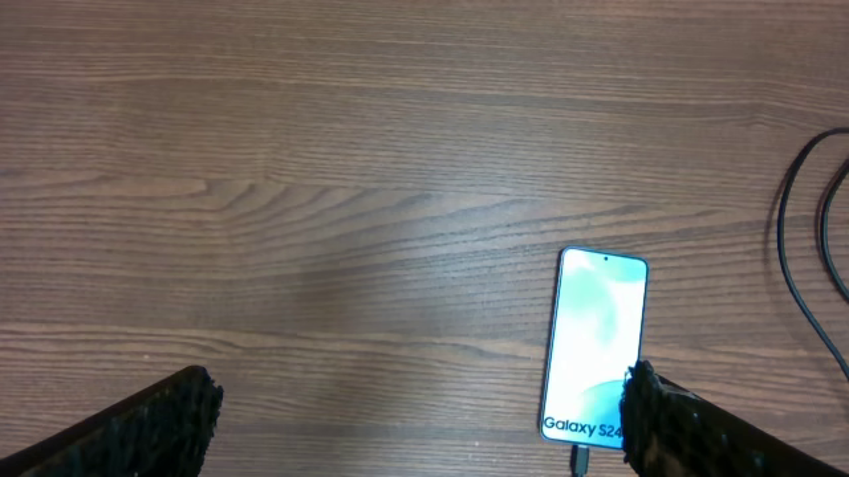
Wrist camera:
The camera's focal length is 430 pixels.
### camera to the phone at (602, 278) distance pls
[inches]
The camera is 14 in from the phone at (602, 278).

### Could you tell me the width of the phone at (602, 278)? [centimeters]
roughly 7 cm

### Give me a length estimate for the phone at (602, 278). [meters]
0.16 m end to end.

